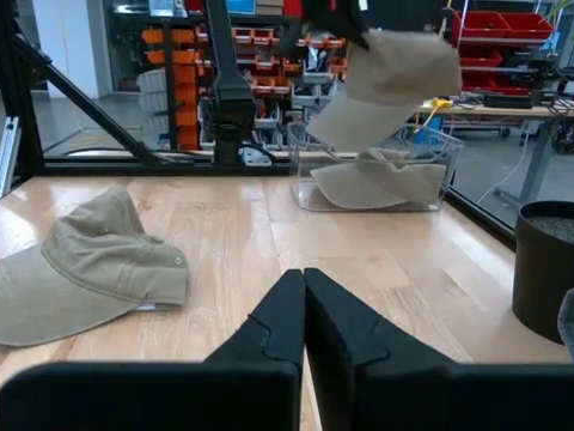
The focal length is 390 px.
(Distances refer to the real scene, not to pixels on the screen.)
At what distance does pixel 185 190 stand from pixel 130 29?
14.878 feet

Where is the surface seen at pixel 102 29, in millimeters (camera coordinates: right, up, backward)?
(-2105, 2115, -4282)

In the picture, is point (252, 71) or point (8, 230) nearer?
point (8, 230)

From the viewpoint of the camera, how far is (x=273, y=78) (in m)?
2.17

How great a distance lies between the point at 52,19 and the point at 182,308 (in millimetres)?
4964

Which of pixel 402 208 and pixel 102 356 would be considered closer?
pixel 102 356

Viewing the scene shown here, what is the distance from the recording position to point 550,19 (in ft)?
11.84

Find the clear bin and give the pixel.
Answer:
[299,180]

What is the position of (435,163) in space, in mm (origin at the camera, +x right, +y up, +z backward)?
(217, 76, -582)

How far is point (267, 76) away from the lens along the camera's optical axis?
216.7 cm

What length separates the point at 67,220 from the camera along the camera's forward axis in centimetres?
37.7

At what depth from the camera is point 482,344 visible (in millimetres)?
340

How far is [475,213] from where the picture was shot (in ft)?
1.92

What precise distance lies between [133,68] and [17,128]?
14.415 ft

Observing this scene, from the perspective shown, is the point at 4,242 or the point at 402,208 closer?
the point at 4,242

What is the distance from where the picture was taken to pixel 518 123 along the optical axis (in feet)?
8.31

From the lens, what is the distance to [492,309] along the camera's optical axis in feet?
1.27

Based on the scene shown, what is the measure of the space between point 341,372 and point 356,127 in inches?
20.32
